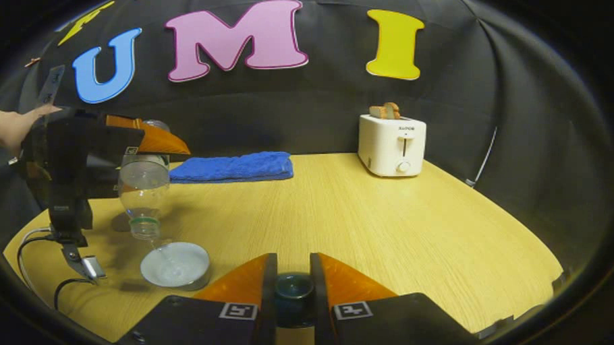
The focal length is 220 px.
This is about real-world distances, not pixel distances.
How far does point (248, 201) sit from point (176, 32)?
58.5cm

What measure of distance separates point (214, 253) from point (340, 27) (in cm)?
68.0

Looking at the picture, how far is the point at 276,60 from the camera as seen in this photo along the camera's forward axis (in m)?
0.519

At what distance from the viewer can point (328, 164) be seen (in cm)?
65.5

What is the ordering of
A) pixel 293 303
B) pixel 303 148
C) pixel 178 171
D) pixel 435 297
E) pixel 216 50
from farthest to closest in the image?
pixel 303 148 > pixel 178 171 > pixel 216 50 > pixel 435 297 > pixel 293 303

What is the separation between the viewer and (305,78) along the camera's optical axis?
22.25 inches

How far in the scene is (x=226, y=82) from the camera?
0.533m

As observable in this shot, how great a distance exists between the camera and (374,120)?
520mm

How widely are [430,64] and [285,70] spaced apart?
47.8cm

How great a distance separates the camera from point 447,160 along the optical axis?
75.8 cm

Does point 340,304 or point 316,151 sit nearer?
point 340,304

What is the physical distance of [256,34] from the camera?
0.465 metres

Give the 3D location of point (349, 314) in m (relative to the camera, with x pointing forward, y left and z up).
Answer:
(0.064, -0.017, -0.060)

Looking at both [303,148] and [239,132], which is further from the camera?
[303,148]

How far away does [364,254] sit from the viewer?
10.66 inches

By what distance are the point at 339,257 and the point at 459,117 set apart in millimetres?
770

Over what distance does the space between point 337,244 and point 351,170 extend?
343mm

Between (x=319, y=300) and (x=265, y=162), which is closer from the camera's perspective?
(x=319, y=300)

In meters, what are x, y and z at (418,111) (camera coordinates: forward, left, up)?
(0.650, -0.389, 0.240)

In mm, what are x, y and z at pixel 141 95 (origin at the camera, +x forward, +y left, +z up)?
(485, 508, 281)

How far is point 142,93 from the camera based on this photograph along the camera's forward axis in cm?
48.3

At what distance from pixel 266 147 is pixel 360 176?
313 mm

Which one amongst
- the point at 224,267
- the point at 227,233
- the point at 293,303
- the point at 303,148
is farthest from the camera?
the point at 303,148
